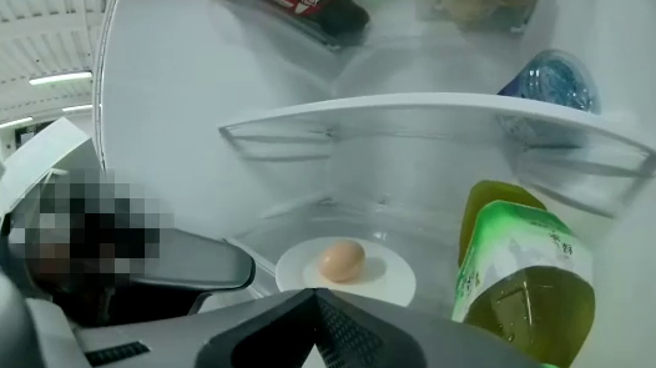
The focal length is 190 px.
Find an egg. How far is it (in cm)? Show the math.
Position in the image: (342, 265)
Edges: (321, 260), (364, 260)
Span in the image = 364 - 321 = 43 px
True span ≈ 4.5 cm
Distance = focal length × true span / span in the image = 190 × 4.5 / 43 = 19.9 cm
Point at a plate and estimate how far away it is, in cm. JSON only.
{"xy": [388, 277], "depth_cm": 19.5}
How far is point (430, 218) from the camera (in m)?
0.339
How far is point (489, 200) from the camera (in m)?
0.168
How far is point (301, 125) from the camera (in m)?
0.351
